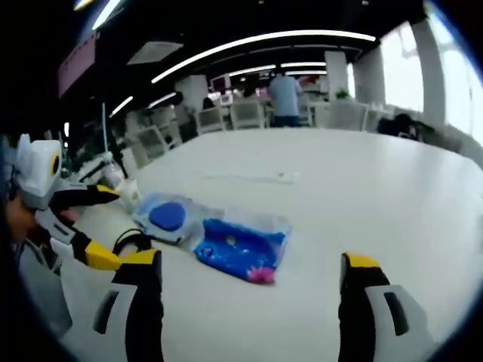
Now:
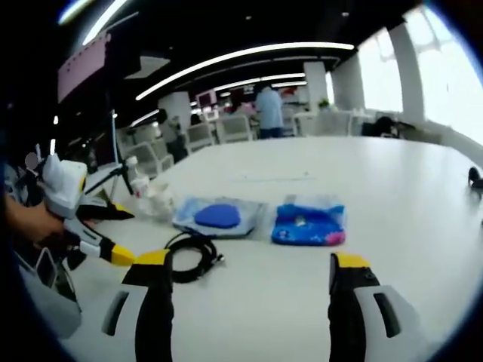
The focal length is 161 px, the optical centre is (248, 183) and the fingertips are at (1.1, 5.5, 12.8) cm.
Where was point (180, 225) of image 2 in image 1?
[136, 220]
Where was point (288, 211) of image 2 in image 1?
[216, 228]
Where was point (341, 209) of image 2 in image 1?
[281, 237]
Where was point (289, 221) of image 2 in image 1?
[218, 238]
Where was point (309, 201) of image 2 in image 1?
[247, 220]
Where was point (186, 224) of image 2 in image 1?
[141, 220]
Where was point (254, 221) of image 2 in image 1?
[193, 228]
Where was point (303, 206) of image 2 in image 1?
[237, 224]
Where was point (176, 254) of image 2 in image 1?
[124, 249]
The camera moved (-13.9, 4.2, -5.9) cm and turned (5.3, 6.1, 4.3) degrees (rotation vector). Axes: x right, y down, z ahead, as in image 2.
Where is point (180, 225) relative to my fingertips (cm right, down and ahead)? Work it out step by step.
In image 1: (136, 220)
Lens distortion: too large to triangulate
Depth by eye ≈ 33.0 cm
Right of the camera ≈ -15.3 cm
Down from the camera ≈ 9.5 cm
From the fingertips = (right, down, depth) - fingertips = (-15.3, 9.5, 33.0) - (1.1, 5.5, 12.8) = (-16.4, 4.0, 20.2) cm
Would the fingertips close on that exact spot? no
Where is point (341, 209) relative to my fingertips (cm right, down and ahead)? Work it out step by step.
In image 1: (281, 237)
Lens distortion: too large to triangulate
Depth by eye ≈ 24.9 cm
Right of the camera ≈ 16.6 cm
Down from the camera ≈ 4.6 cm
From the fingertips = (right, down, depth) - fingertips = (16.6, 4.6, 24.9) - (1.1, 5.5, 12.8) = (15.5, -0.9, 12.1) cm
Would the fingertips close on that exact spot? no
